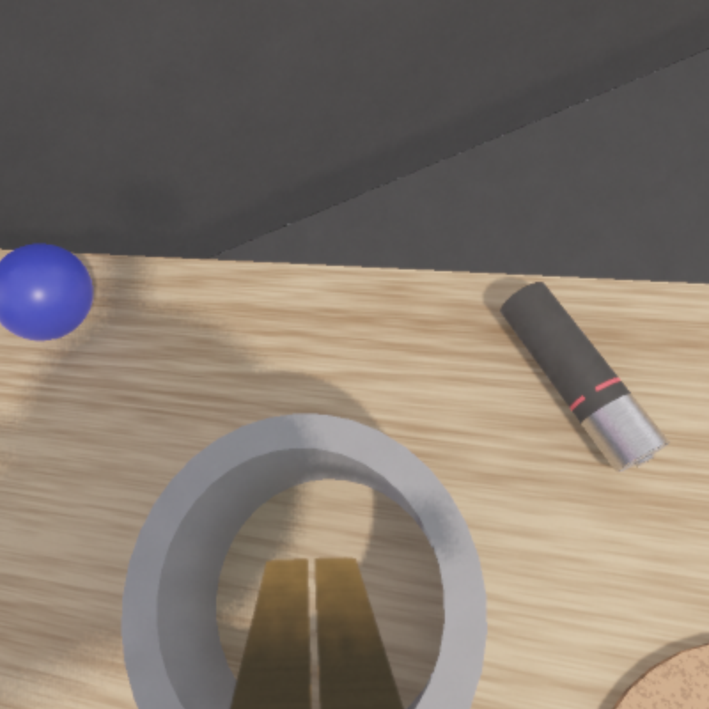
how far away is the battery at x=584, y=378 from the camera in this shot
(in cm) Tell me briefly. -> About 20.8 cm from the camera.
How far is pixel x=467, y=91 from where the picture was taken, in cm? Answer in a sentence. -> Pixel x=467, y=91 sits about 67.3 cm away.
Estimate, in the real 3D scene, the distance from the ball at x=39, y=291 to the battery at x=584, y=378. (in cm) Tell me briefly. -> ~19.6 cm
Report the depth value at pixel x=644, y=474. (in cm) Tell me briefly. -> Close to 21.3 cm.
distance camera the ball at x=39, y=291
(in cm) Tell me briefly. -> 23.0 cm, roughly.
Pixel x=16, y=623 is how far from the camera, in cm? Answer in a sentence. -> The depth is 22.2 cm.
